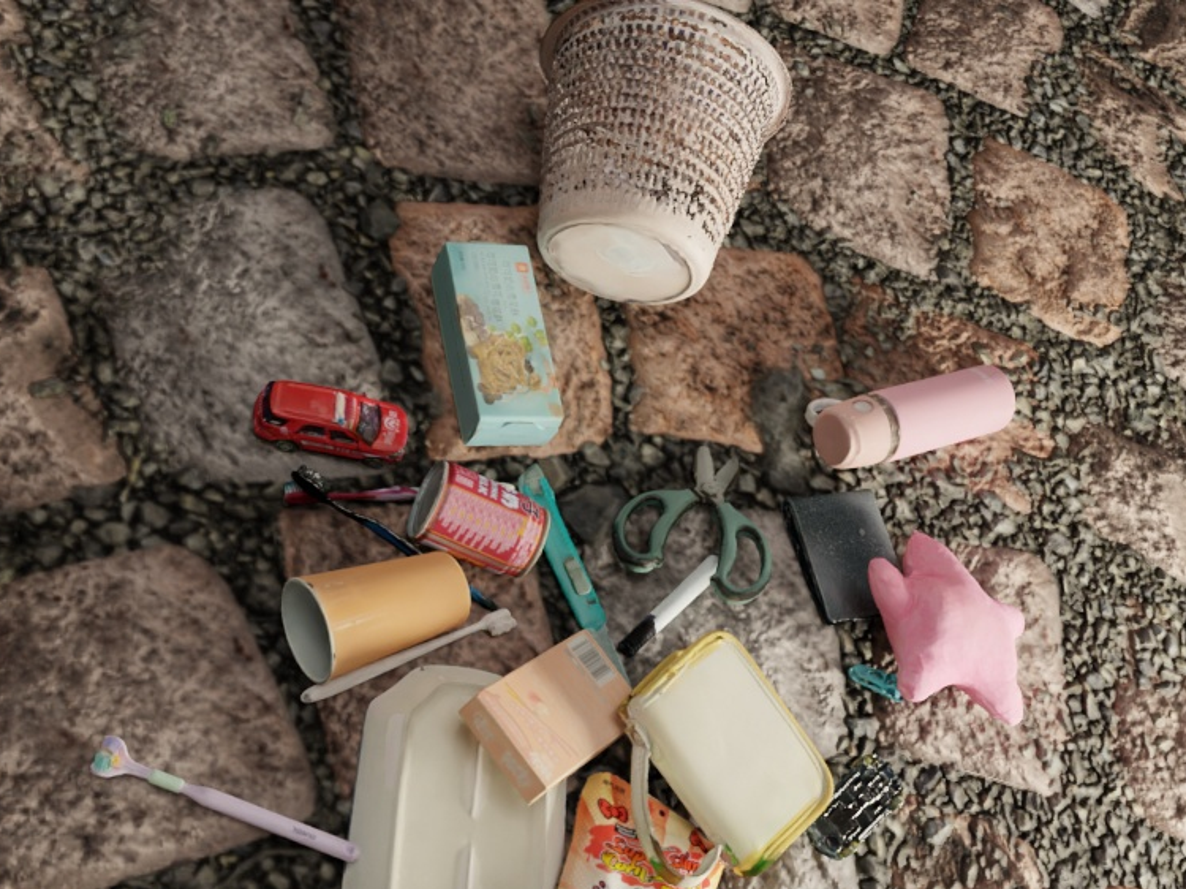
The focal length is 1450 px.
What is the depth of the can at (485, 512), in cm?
111.8
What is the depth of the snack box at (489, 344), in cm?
120.4
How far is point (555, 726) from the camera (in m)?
1.056
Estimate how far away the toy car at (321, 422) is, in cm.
112.5
